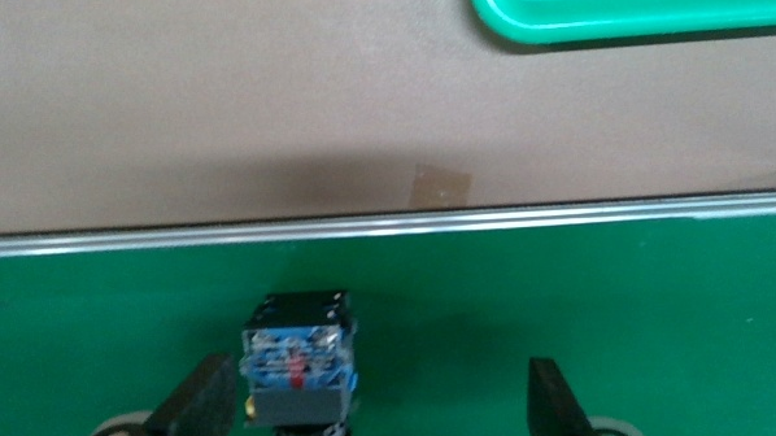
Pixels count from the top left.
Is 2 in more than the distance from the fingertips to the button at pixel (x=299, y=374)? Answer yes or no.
yes

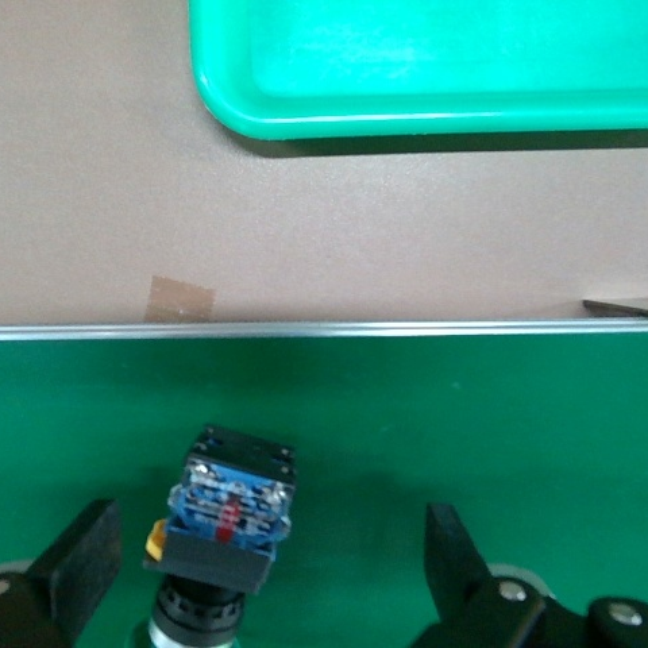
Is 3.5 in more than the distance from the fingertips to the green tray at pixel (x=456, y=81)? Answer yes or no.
no

